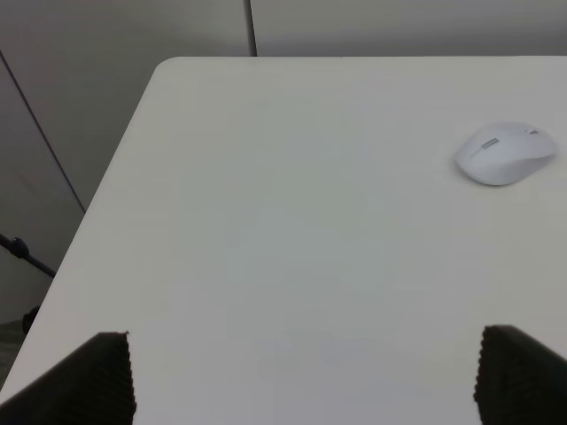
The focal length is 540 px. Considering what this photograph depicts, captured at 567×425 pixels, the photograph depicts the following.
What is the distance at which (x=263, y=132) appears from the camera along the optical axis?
56.0 centimetres

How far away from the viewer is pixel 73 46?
686 mm

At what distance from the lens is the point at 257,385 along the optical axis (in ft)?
1.247

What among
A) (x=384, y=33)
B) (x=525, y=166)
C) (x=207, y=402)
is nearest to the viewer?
(x=207, y=402)

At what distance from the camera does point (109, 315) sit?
42.3 centimetres

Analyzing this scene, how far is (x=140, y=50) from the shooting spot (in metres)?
0.684

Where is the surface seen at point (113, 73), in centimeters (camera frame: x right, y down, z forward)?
(-22.2, -18.0, 71.3)

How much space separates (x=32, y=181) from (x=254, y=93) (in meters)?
0.467

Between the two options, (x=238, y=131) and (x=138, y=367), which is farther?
(x=238, y=131)

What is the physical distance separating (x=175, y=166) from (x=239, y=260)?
0.136 metres

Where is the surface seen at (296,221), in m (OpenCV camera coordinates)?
(0.012, 0.010, 0.478)

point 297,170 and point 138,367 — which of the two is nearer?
point 138,367

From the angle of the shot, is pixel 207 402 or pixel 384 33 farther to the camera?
pixel 384 33

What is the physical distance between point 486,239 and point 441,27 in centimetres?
30.1

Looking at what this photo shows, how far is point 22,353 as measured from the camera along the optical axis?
0.405 m

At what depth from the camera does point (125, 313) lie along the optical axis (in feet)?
1.389

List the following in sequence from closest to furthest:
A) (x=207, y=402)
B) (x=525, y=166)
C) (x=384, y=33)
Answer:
(x=207, y=402) < (x=525, y=166) < (x=384, y=33)

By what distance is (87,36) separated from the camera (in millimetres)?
674

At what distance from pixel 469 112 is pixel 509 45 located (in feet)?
0.482

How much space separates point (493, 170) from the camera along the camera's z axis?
50.4 centimetres

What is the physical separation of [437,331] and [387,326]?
0.036 m

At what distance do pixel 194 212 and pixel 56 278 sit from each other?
12.7 cm

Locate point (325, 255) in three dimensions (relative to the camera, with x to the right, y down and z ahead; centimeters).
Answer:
(3.6, 3.8, 45.2)
